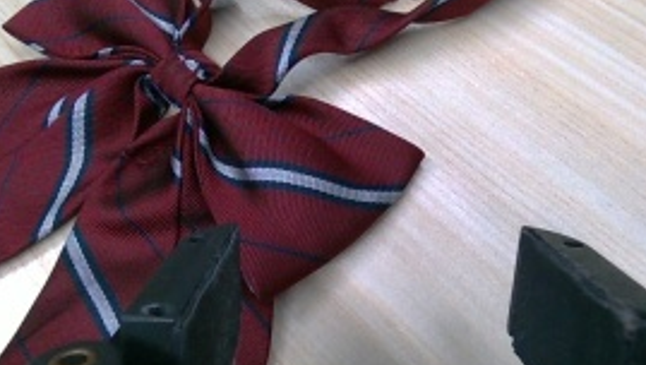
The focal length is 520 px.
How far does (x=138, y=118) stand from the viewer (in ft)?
0.494

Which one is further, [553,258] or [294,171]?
[294,171]

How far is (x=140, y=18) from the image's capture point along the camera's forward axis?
0.526 feet

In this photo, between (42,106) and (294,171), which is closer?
(294,171)

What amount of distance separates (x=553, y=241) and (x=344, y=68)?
8.9 centimetres

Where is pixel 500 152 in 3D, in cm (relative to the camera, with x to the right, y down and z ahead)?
(4.8, -0.8, 14.2)

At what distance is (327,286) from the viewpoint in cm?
13.1

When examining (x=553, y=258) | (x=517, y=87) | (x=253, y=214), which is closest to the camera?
(x=553, y=258)

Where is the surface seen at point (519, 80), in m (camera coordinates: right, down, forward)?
(0.056, -0.029, 0.151)

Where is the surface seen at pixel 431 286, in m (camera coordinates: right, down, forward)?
(0.027, 0.026, 0.129)

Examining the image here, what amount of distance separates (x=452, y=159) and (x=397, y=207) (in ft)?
0.067

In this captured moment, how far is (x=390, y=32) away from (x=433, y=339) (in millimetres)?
86

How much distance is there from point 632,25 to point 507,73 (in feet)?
0.138

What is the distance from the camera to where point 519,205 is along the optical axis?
0.135 meters

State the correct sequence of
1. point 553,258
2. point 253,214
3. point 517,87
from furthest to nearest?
point 517,87
point 253,214
point 553,258

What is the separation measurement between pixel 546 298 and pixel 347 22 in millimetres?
100

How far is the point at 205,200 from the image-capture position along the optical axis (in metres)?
0.136

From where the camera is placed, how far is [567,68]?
0.151 meters

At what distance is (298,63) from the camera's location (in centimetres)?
16.0

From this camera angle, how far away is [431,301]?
12.8cm

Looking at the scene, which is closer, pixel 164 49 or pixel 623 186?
pixel 623 186

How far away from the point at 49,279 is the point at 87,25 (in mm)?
78

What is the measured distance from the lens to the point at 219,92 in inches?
5.67
